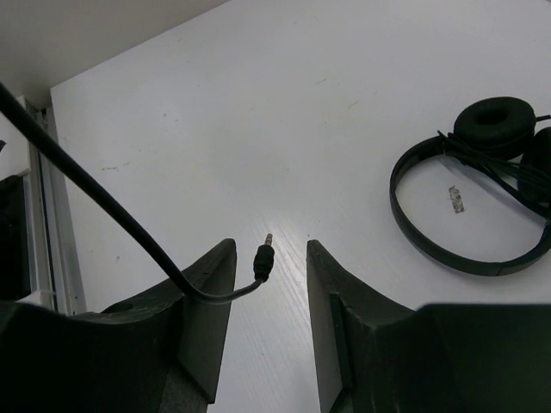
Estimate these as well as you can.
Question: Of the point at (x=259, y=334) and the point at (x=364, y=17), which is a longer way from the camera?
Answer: the point at (x=364, y=17)

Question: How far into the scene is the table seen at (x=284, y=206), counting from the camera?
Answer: 36.7 centimeters

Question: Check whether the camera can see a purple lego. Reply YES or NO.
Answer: NO

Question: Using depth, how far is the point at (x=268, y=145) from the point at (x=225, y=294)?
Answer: 31.1 centimeters

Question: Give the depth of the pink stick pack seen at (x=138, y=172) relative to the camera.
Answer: I can't see the pink stick pack here.

